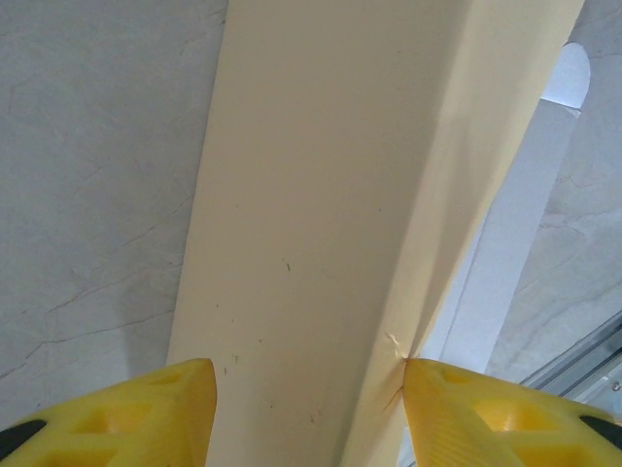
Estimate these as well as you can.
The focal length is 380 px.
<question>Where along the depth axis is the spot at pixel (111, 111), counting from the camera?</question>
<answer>16 cm</answer>
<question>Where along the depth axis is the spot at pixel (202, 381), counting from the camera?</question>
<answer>8 cm</answer>
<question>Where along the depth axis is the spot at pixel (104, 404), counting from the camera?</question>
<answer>7 cm</answer>
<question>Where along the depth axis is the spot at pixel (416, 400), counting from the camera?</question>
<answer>8 cm</answer>
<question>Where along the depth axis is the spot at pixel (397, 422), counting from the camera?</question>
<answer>9 cm</answer>
